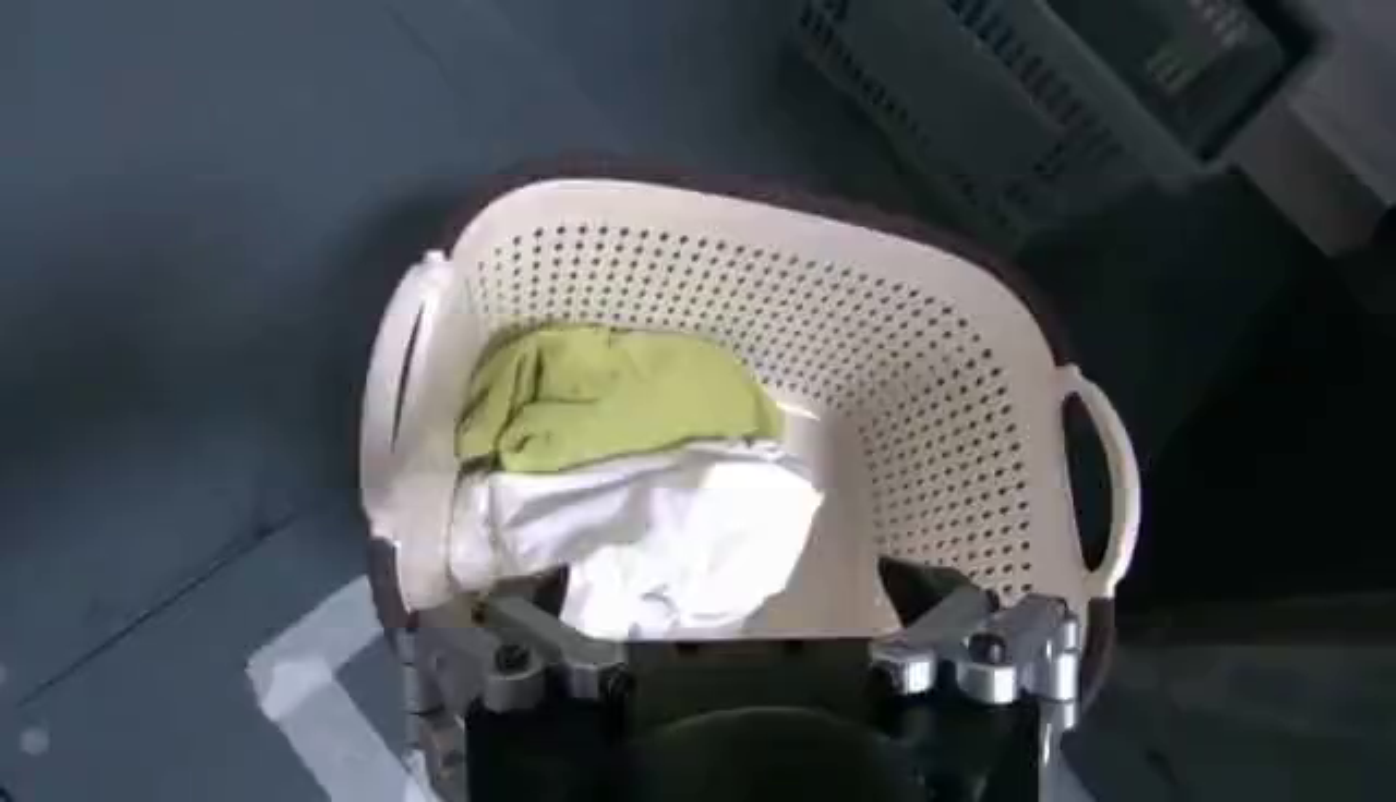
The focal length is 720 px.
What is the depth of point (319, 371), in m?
0.530
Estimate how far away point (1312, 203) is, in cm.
81.9
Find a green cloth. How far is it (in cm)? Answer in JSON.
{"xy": [609, 391], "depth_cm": 45.7}
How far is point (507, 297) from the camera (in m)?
0.443
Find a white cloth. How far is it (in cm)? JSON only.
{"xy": [657, 535], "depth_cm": 40.8}
